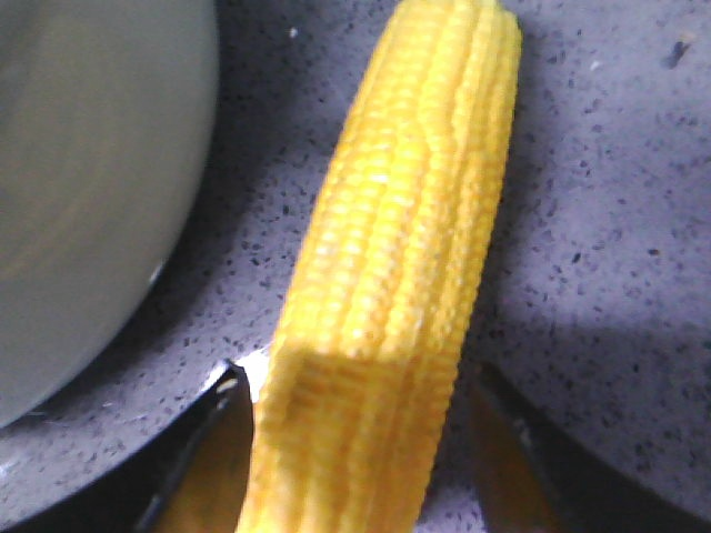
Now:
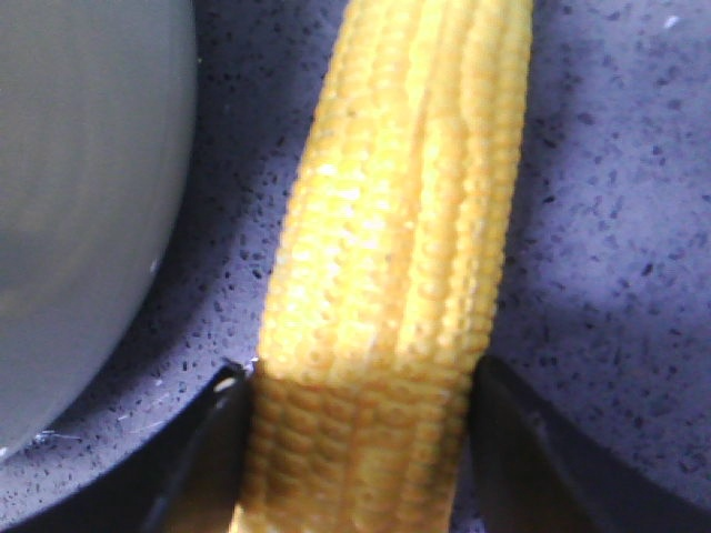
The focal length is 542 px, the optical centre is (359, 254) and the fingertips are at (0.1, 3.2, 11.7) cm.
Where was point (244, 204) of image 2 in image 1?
[248, 202]
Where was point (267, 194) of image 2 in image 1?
[267, 195]
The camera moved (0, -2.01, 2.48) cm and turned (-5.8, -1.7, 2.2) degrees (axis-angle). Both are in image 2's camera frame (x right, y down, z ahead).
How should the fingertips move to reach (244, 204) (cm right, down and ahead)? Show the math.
In image 1: (248, 202)
Lens distortion: small
With the camera's turn undone = (248, 202) rotated by (5.8, 1.7, -2.2) degrees = (260, 150)
Disparity in y = 150 − 204 = -54 px
Pixels from centre = 150 − 254 = -104 px
Depth = (focal length × move down − pixels from centre × move ahead) ÷ disparity = (542 × (-2.01) − (-104) × 2.48) ÷ (-54) = (-1089.42 − (-257.92)) ÷ (-54) = -831.5 ÷ (-54) = 15.4 cm
Right of the camera = (x − centre x) × depth ÷ focal length = (244 − 359) × 15.4 ÷ 542 = -3.3 cm
Down from the camera = (y − centre y) × depth ÷ focal length = (204 − 254) × 15.4 ÷ 542 = -1.4 cm
From the fingertips = (right, down, depth) − fingertips = (-3.3, -1.4, 15.4) − (0.1, 3.2, 11.7) = (-3.4, -4.6, 3.7) cm
Between the fingers? no
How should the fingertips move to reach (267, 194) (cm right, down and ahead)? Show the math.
In image 1: (267, 195)
Lens distortion: small
With the camera's turn undone = (267, 195) rotated by (5.8, 1.7, -2.2) degrees = (279, 142)
Disparity in y = 142 − 194 = -52 px
Pixels from centre = 142 − 254 = -112 px
Depth = (focal length × move down − pixels from centre × move ahead) ÷ disparity = (542 × (-2.01) − (-112) × 2.48) ÷ (-52) = (-1089.42 − (-277.76)) ÷ (-52) = -811.66 ÷ (-52) = 15.6 cm
Right of the camera = (x − centre x) × depth ÷ focal length = (267 − 359) × 15.6 ÷ 542 = -2.6 cm
Down from the camera = (y − centre y) × depth ÷ focal length = (194 − 254) × 15.6 ÷ 542 = -1.7 cm
From the fingertips = (right, down, depth) − fingertips = (-2.6, -1.7, 15.6) − (0.1, 3.2, 11.7) = (-2.7, -4.9, 3.9) cm
Between the fingers? no
